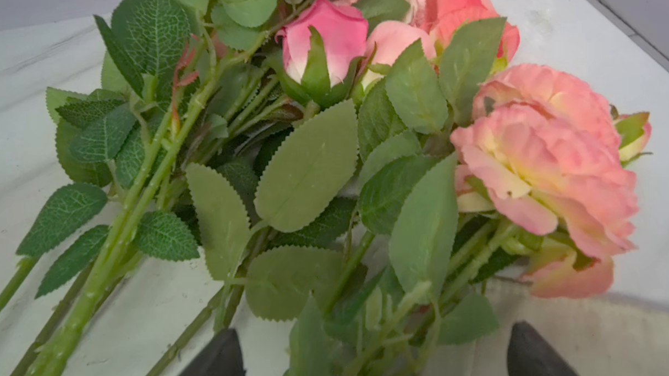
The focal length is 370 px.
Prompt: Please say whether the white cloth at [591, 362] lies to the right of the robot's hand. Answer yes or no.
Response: Yes.

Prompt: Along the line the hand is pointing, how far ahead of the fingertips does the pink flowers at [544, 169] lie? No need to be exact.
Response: ~2 inches.

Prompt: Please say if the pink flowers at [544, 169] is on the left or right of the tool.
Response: Right.

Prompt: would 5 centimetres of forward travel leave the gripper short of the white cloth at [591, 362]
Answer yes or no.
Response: No.

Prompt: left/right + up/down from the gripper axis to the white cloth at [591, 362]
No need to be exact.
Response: Right 3 inches; down 2 inches.

